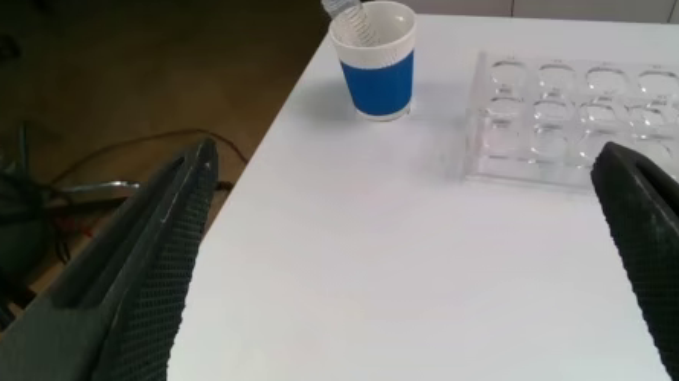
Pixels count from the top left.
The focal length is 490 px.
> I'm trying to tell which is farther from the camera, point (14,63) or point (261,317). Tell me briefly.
The farther one is point (14,63).
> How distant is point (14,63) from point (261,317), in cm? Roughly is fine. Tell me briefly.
Estimated: 255 centimetres.
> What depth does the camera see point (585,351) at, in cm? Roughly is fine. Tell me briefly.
Roughly 31 centimetres.
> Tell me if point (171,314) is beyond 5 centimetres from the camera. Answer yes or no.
yes
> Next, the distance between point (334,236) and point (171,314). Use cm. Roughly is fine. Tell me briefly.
I'd say 31 centimetres.
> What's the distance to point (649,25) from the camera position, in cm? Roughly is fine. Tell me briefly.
That's 50 centimetres.
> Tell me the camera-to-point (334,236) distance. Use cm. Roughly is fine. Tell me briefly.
That's 41 centimetres.
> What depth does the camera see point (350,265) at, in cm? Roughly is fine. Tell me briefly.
The camera is 39 centimetres from point (350,265).
